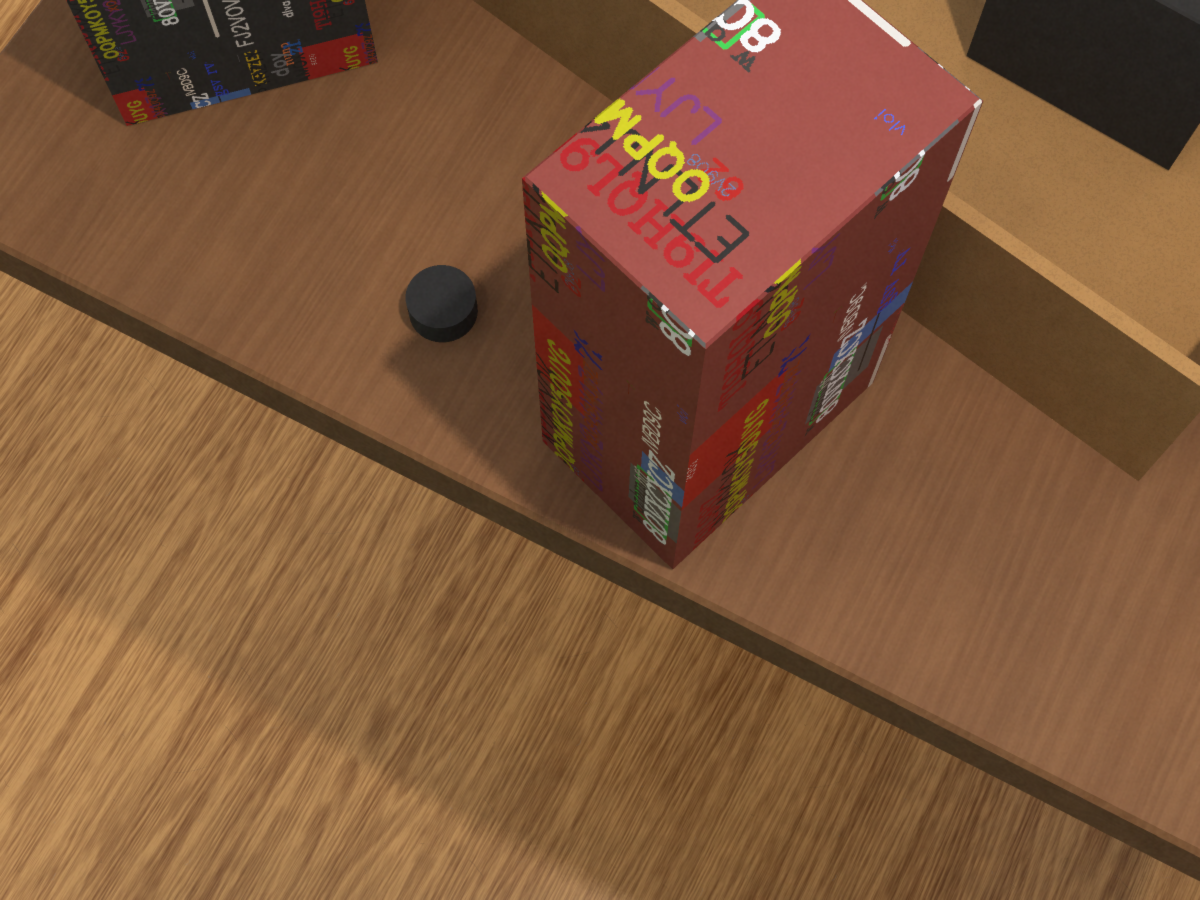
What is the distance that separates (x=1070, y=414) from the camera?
571 millimetres

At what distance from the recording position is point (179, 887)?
1.268 metres

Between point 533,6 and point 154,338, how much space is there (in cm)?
18.1

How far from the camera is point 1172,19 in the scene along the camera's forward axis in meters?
0.550

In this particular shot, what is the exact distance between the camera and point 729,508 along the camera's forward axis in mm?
558

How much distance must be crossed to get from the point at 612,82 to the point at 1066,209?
6.67 inches

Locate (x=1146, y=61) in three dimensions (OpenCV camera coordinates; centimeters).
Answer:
(18.5, -13.1, 57.3)

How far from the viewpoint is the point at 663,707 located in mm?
1318

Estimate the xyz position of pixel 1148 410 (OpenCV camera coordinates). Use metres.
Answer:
(0.173, -0.012, 0.535)

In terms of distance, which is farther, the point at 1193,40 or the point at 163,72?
the point at 163,72

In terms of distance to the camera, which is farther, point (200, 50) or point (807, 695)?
point (807, 695)

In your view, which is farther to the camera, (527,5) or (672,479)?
(527,5)

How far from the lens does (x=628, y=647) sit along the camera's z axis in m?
1.335

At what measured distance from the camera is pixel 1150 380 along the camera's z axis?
52.1cm

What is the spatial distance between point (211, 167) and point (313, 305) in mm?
69

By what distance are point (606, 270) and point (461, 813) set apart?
3.083 ft

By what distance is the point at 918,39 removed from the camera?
2.077 feet
